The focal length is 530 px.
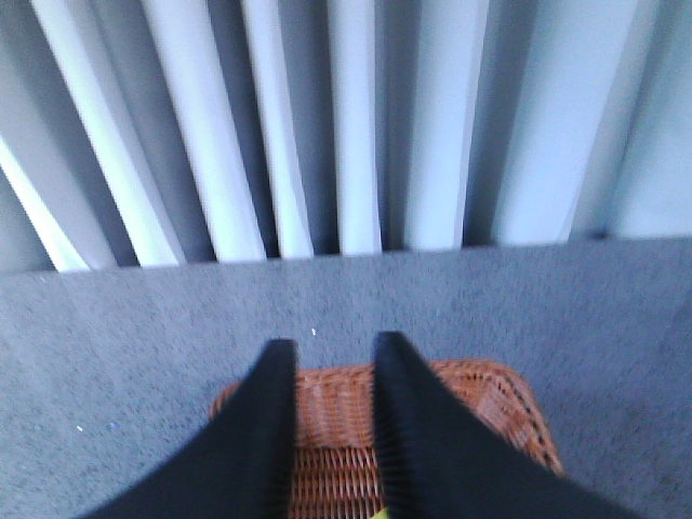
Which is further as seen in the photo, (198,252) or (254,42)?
(198,252)

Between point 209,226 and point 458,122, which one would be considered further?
point 209,226

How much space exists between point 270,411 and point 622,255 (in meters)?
0.614

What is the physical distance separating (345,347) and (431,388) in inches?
17.44

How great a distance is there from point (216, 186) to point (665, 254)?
50.2cm

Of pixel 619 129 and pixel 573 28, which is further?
pixel 619 129

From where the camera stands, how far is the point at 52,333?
0.553 metres

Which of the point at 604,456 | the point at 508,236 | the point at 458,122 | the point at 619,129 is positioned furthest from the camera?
the point at 508,236

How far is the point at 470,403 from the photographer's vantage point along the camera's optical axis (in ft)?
1.390

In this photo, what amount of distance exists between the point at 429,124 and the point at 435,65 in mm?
61

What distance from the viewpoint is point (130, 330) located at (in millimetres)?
553

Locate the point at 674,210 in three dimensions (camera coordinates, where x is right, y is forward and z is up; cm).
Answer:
(36.6, 59.7, 2.8)

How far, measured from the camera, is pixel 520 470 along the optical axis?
0.066m

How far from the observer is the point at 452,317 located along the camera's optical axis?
0.545m

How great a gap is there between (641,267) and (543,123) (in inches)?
8.22

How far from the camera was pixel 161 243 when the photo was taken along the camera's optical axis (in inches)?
23.58

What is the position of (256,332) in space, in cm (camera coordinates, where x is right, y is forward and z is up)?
(-9.2, 54.2, -9.9)

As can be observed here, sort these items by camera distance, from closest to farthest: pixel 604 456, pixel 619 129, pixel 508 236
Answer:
pixel 604 456 < pixel 619 129 < pixel 508 236

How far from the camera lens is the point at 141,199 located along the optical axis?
55.5cm

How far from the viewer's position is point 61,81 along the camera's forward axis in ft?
1.687

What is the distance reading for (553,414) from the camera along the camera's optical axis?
469 mm

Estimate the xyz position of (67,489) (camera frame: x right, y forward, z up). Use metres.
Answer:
(-0.223, 0.427, -0.203)

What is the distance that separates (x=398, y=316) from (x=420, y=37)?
27.1 centimetres
